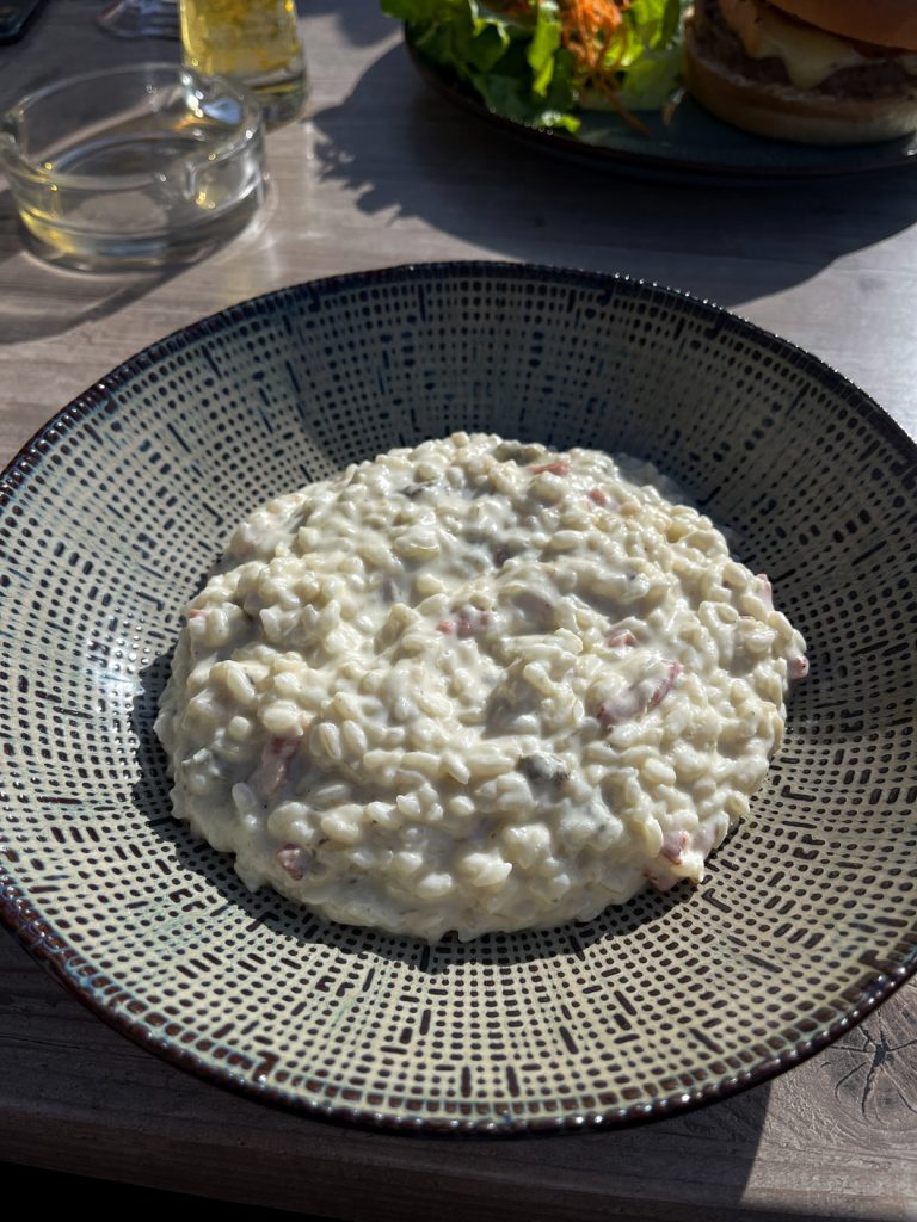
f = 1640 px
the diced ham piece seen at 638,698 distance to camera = 39.1 cm
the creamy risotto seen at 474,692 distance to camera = 39.4 cm
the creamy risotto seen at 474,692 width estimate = 15.7 cm
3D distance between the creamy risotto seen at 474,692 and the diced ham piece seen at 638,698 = 3.9 cm
